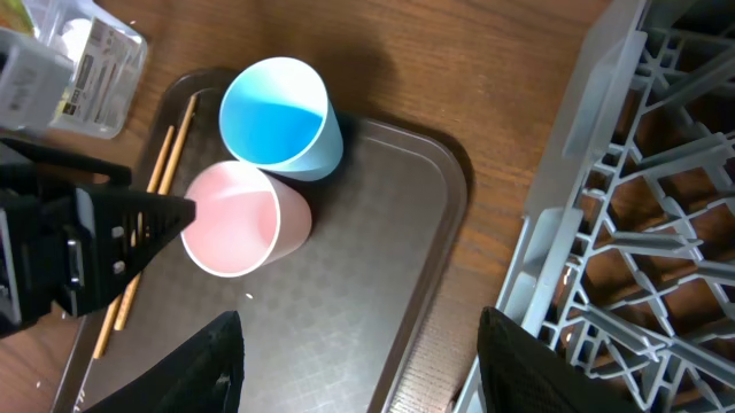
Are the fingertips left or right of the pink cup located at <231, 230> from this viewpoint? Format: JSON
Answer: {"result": "right"}
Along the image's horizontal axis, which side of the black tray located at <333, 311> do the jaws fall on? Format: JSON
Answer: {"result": "right"}
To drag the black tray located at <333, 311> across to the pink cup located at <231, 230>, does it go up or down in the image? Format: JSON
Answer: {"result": "up"}
